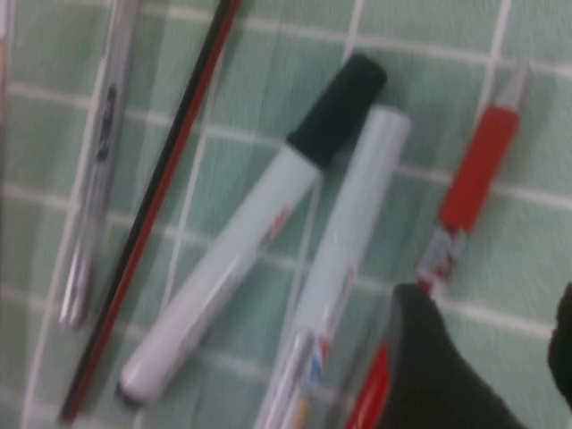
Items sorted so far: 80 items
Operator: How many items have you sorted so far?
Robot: I have sorted 80 items so far.
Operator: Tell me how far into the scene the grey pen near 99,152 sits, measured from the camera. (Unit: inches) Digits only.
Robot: 8.4
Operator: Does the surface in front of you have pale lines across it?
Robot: Yes, pale lines cross the surface.
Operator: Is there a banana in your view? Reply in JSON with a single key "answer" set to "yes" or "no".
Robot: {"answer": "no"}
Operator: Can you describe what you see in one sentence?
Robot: Several pens, markers and other slim stick-like items lie slantwise on a green surface with a pale grid, with dark gripper fingers at the lower right.
